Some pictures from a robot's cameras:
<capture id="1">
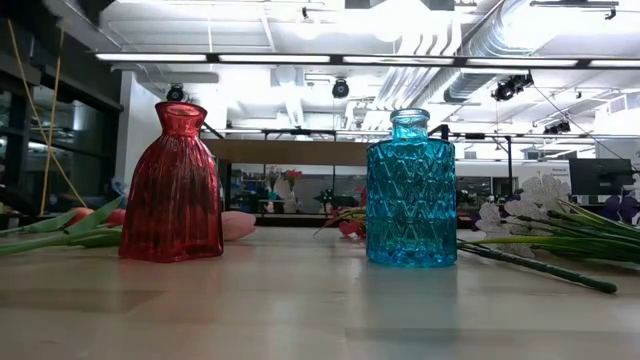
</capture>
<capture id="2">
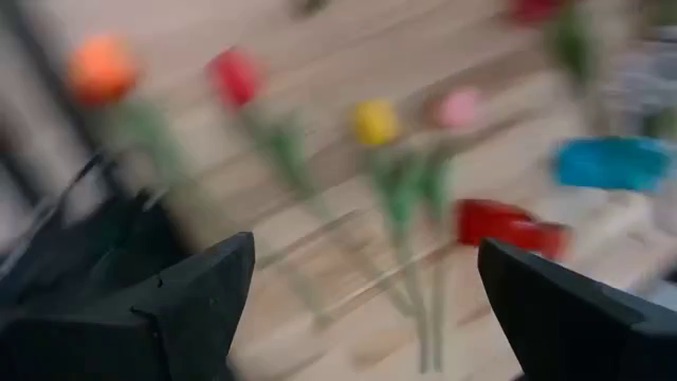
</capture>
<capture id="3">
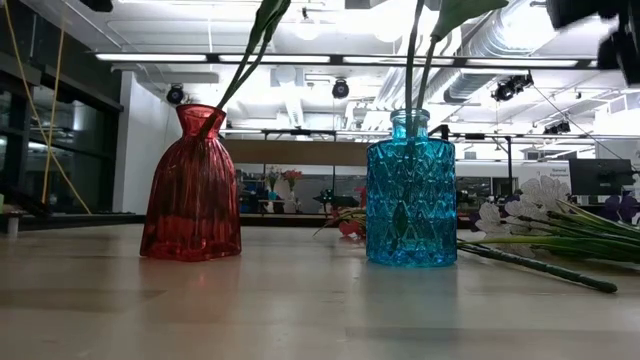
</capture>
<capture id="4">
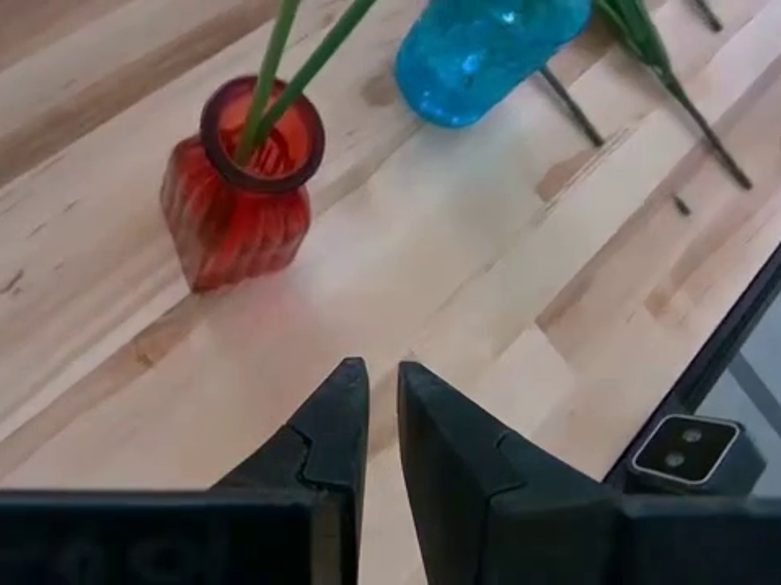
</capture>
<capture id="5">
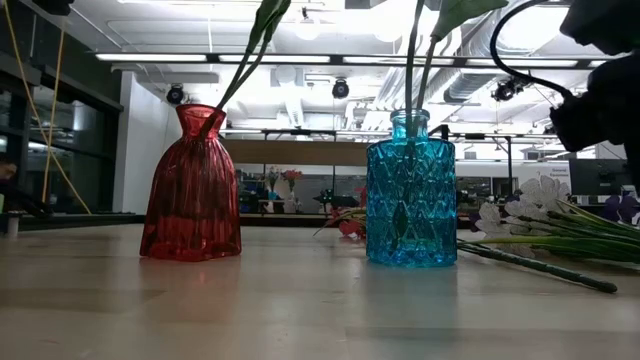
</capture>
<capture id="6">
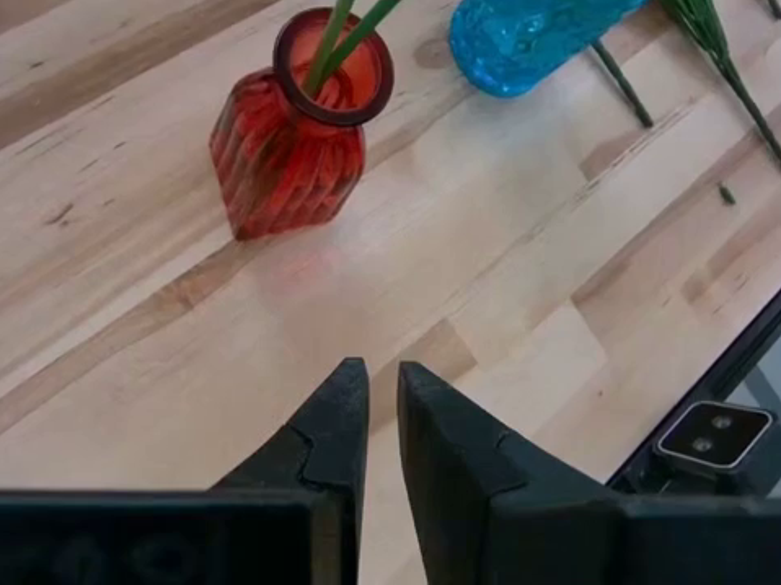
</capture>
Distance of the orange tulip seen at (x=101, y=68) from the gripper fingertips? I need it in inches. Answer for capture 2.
10.7 in

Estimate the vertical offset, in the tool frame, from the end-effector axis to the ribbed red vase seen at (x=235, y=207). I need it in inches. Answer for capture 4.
0.9 in up

